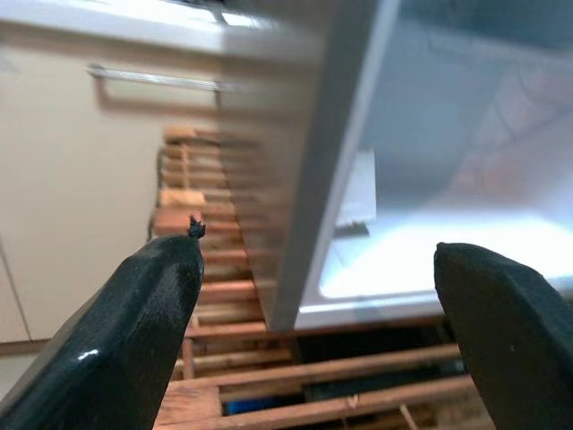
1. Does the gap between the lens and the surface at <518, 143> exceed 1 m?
no
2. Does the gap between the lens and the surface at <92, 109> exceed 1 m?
no
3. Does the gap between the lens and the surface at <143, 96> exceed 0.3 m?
yes
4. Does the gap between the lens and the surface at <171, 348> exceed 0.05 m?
yes
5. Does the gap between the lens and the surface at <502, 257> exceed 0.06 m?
yes
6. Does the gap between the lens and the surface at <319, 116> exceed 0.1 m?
yes
